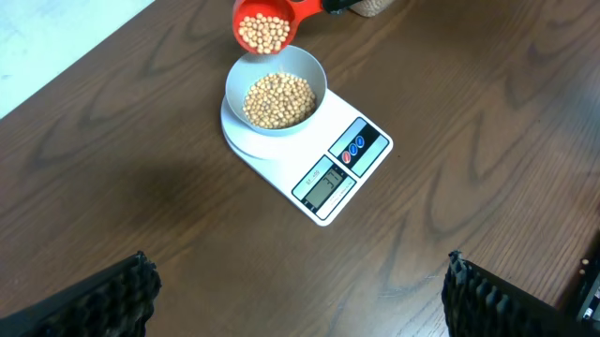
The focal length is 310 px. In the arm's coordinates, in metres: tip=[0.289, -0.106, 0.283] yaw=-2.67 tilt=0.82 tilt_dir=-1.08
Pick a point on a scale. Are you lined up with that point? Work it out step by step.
Scale: at (317, 163)
Spot straight below the gripper: (306, 282)
Gap right in the image ≈ 0.015 m
Gap up in the image ≈ 0.145 m
Image right, in the arm's axes = (cos(yaw), sin(yaw)) = (cos(-2.67), sin(-2.67)) = (-0.891, -0.454)
Image up, in the arm's axes = (-sin(yaw), cos(yaw)) = (0.454, -0.891)
Move = gap right * image right + gap up * image up = 0.015 * (-0.891, -0.454) + 0.145 * (0.454, -0.891) = (0.052, -0.136) m
Goal = tip + move = (0.289, -0.106) + (0.052, -0.136) = (0.341, -0.242) m
Length of the move = sqrt(0.052^2 + (-0.136)^2) = 0.146 m
Lined up (within 0.02 m)? 0.146 >= 0.02, so no
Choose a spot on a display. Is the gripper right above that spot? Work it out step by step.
Display: at (330, 182)
Spot straight below the gripper: (306, 282)
Gap right in the image ≈ 0.030 m
Gap up in the image ≈ 0.121 m
Image right, in the arm's axes = (cos(yaw), sin(yaw)) = (cos(-2.67), sin(-2.67)) = (-0.891, -0.454)
Image up, in the arm's axes = (-sin(yaw), cos(yaw)) = (0.454, -0.891)
Move = gap right * image right + gap up * image up = 0.030 * (-0.891, -0.454) + 0.121 * (0.454, -0.891) = (0.028, -0.121) m
Goal = tip + move = (0.289, -0.106) + (0.028, -0.121) = (0.317, -0.227) m
Length of the move = sqrt(0.028^2 + (-0.121)^2) = 0.124 m
Lined up (within 0.02 m)? 0.124 >= 0.02, so no
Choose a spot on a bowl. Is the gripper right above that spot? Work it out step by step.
Bowl: at (294, 62)
Spot straight below the gripper: (306, 282)
Gap right in the image ≈ -0.014 m
Gap up in the image ≈ 0.268 m
Image right, in the arm's axes = (cos(yaw), sin(yaw)) = (cos(-2.67), sin(-2.67)) = (-0.891, -0.454)
Image up, in the arm's axes = (-sin(yaw), cos(yaw)) = (0.454, -0.891)
Move = gap right * image right + gap up * image up = -0.014 * (-0.891, -0.454) + 0.268 * (0.454, -0.891) = (0.134, -0.232) m
Goal = tip + move = (0.289, -0.106) + (0.134, -0.232) = (0.423, -0.338) m
Length of the move = sqrt(0.134^2 + (-0.232)^2) = 0.268 m
Lined up (within 0.02 m)? 0.268 >= 0.02, so no
